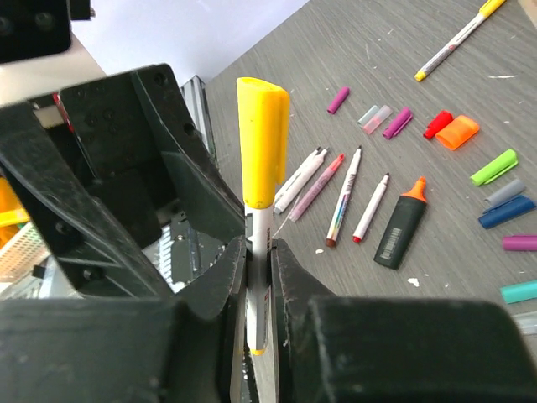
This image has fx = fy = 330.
Question: what is distance between the yellow pen cap at 263,101 and the clip at 405,115
Answer in mm.
Answer: 347 mm

Question: What length does the yellow pen cap at 263,101 have in mm?
Answer: 40 mm

Question: Width of the yellow pen cap at 263,101 please. Answer in mm.
Answer: 14 mm

Question: Which one is deeper in the image, the clip at 405,115 or the yellow pen cap at 263,101?
Answer: the clip

Question: How far away does the white marker at 372,207 sit from the point where this was shot in mm?
Answer: 356 mm

